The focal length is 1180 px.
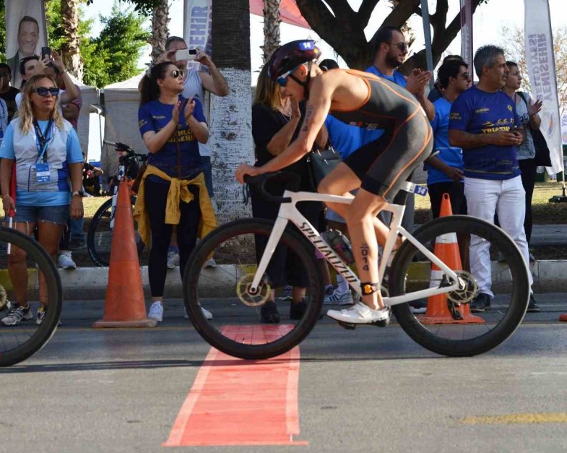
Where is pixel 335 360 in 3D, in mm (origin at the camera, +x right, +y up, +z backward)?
(293, -752, -6634)

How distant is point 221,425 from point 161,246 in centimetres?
370

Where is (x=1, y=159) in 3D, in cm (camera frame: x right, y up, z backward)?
(-198, 47, -829)

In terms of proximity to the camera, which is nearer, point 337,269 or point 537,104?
point 337,269

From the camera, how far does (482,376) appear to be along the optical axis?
19.7 feet

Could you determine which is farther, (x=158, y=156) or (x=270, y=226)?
(x=158, y=156)

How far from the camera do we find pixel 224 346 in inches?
253

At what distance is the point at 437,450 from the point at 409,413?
67cm

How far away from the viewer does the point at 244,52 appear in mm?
12290

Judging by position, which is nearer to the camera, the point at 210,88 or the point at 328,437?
the point at 328,437

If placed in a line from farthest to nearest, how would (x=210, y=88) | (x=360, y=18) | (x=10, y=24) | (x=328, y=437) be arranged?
(x=360, y=18)
(x=10, y=24)
(x=210, y=88)
(x=328, y=437)

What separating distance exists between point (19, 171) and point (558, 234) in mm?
8217

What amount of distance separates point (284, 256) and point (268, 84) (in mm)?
1866

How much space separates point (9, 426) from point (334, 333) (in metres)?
3.15

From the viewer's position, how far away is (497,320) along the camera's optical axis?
6474mm

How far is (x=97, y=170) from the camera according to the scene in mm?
13388

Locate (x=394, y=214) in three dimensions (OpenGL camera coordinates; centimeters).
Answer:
(61, 6, -647)

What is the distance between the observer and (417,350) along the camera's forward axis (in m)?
6.91

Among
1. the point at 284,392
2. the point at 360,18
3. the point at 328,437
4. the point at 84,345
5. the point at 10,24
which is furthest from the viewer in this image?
the point at 360,18

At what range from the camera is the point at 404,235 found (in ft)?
21.1

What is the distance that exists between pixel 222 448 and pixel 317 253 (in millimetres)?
2031

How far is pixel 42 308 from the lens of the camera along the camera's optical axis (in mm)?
6515

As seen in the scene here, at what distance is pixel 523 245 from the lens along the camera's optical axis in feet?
27.7
